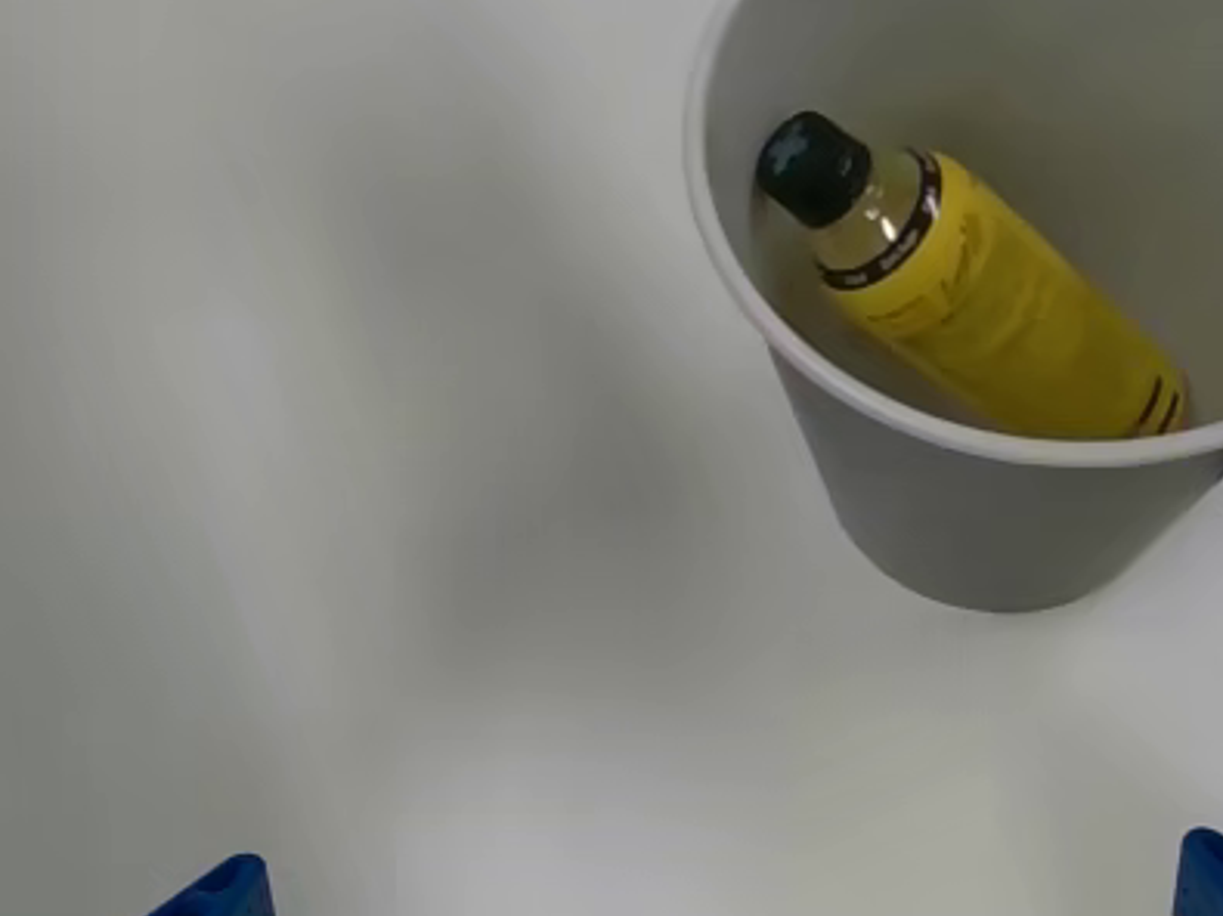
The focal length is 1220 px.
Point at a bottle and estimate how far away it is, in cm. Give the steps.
Location: (927, 258)
Edges: (911, 364), (1023, 220)
Size in the image = sqrt((1023 - 911)**2 + (364 - 220)**2) = 182 px
Actual size ~ 6.5 cm
Distance from the camera = focal length * actual size / size in the image = 1220 * 6.5 / 182 = 43.6 cm
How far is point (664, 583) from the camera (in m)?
0.541
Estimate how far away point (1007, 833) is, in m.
0.487
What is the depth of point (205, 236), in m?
0.636
